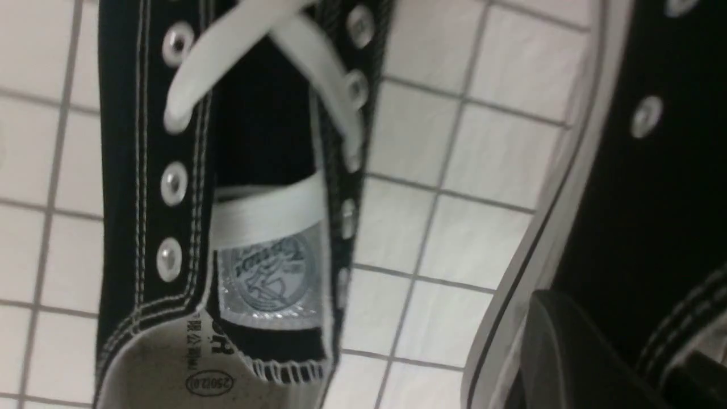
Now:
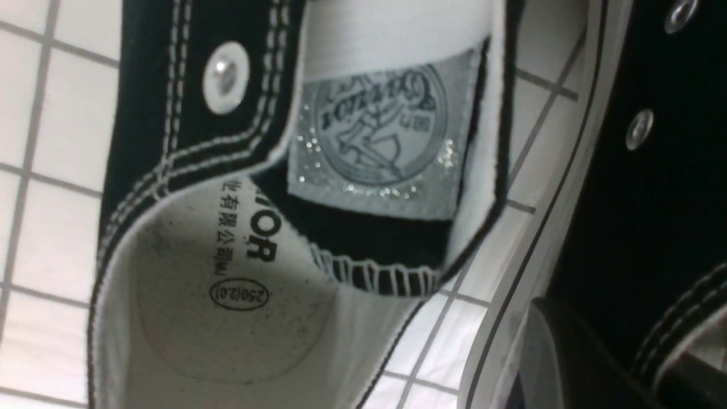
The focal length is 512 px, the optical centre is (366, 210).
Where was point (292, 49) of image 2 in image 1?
[204, 244]
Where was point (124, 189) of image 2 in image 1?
[112, 327]
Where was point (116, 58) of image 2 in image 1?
[100, 213]
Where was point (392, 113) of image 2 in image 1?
[277, 265]
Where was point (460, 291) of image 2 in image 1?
[396, 355]
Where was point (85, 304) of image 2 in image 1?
[89, 406]
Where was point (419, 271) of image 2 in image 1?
[307, 364]
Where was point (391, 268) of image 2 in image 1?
[287, 364]
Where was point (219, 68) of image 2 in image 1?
[164, 253]
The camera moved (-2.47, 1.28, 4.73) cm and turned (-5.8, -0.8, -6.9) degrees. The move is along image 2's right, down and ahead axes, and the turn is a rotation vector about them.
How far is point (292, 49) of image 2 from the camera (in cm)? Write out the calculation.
Same point in image 1: (204, 244)
Lens distortion: small
Corrected for the turn = (204, 244) rotated by (5.8, 0.8, 6.9) degrees = (212, 173)
Parallax in y = 173 − 49 = 124 px
Pixels from centre = 173 − 210 = -37 px
Depth = (focal length × move down − pixels from centre × move ahead) ÷ parallax = (512 × 1.28 − (-37) × 4.73) ÷ 124 = (655.36 − (-175.01)) ÷ 124 = 830.37 ÷ 124 = 6.7 cm
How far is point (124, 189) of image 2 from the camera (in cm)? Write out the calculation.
Same point in image 1: (112, 327)
Lens distortion: small
Corrected for the turn = (112, 327) rotated by (5.8, 0.8, 6.9) degrees = (116, 243)
Parallax in y = 243 − 189 = 54 px
Pixels from centre = 243 − 210 = 33 px
Depth = (focal length × move down − pixels from centre × move ahead) ÷ parallax = (512 × 1.28 − 33 × 4.73) ÷ 54 = (655.36 − 156.09) ÷ 54 = 499.27 ÷ 54 = 9.2 cm
